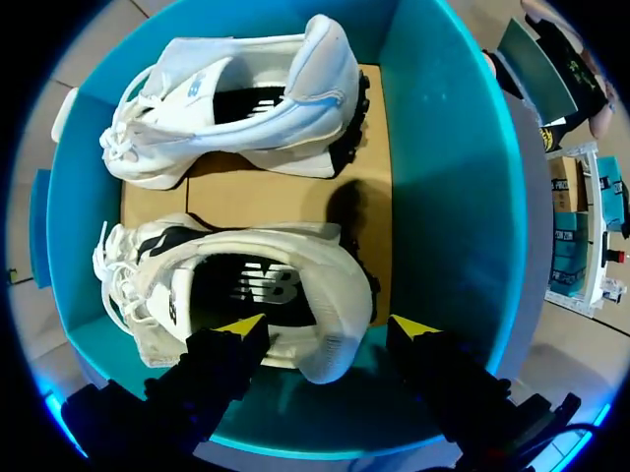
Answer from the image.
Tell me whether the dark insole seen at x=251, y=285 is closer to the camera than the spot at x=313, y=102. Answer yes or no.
no
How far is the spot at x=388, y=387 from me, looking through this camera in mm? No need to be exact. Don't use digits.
one hundred ninety-nine millimetres
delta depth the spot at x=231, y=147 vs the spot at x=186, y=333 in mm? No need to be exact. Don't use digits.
twenty-two millimetres
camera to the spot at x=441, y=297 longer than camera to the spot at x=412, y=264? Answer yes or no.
no
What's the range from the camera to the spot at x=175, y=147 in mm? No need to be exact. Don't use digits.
ninety-two millimetres
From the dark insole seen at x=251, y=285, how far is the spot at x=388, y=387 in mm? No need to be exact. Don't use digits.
two hundred three millimetres
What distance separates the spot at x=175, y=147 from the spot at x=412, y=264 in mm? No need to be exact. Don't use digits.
one hundred seventy-nine millimetres
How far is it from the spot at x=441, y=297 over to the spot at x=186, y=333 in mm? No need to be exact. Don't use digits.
one hundred thirty-seven millimetres
